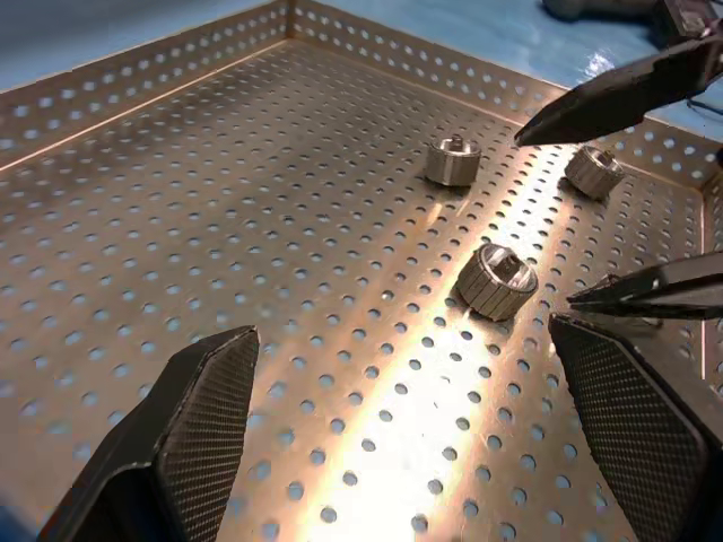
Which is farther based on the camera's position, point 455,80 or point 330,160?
point 455,80

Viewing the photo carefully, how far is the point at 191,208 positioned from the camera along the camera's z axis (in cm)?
25.9

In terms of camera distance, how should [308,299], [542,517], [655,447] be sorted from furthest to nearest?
[308,299], [542,517], [655,447]

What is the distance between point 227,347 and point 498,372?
16.4cm

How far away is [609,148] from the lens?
1.189 ft

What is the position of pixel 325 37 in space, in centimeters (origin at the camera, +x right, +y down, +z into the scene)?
(-3.5, -22.5, 42.1)

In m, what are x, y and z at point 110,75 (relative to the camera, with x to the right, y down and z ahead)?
(-0.167, -0.132, 0.290)

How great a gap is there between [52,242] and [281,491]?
0.172 m

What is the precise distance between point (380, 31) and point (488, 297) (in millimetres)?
289

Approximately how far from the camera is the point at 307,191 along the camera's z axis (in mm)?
286

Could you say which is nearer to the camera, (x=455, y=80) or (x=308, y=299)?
(x=308, y=299)

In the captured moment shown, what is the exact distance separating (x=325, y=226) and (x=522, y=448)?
0.158 m

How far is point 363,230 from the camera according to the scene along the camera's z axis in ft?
0.883

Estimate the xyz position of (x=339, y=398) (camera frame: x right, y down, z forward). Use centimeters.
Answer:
(-1.0, 5.5, 19.7)

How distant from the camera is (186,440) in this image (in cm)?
6.8

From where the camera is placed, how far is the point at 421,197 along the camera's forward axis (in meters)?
0.301

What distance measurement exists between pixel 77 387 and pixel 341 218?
0.162 metres

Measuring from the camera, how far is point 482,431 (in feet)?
0.641

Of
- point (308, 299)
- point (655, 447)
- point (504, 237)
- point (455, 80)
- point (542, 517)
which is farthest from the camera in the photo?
point (455, 80)

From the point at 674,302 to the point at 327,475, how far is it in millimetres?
151

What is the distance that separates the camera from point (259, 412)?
0.187 meters

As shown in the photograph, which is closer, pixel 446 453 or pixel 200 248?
pixel 446 453

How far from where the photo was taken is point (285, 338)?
0.697 ft
